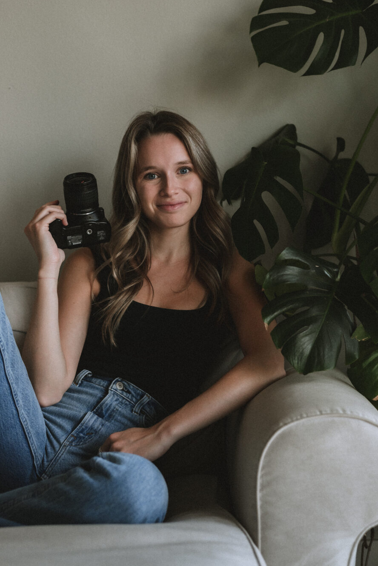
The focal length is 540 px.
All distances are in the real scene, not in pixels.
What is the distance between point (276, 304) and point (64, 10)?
1089 millimetres

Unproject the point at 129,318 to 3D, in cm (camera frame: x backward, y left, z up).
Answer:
(-136, 15, -9)

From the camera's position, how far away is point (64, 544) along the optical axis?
31.5 inches

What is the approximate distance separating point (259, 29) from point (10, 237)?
979 mm

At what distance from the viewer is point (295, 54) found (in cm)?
130

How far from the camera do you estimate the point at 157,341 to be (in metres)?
1.35

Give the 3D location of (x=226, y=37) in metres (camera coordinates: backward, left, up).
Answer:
(-1.55, -0.11, 0.72)

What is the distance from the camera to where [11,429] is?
1080 mm

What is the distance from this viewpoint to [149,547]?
0.81 meters

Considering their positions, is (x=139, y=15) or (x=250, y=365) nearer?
(x=250, y=365)

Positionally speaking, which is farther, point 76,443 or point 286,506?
point 76,443

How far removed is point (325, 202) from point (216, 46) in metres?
0.56

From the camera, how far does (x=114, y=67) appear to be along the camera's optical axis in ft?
5.19

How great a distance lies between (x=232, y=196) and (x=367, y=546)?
1.04m

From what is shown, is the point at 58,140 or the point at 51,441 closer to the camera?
the point at 51,441

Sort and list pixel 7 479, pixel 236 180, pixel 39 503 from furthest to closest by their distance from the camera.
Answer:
pixel 236 180, pixel 7 479, pixel 39 503

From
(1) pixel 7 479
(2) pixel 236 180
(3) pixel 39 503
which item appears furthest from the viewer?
(2) pixel 236 180

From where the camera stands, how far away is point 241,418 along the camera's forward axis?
44.7 inches

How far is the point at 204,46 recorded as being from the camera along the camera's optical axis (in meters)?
1.56

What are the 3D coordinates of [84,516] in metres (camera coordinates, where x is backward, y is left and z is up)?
(-0.90, 0.17, -0.39)

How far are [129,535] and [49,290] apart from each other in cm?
63

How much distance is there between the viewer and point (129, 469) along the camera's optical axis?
930 mm

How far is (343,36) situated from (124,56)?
632 mm
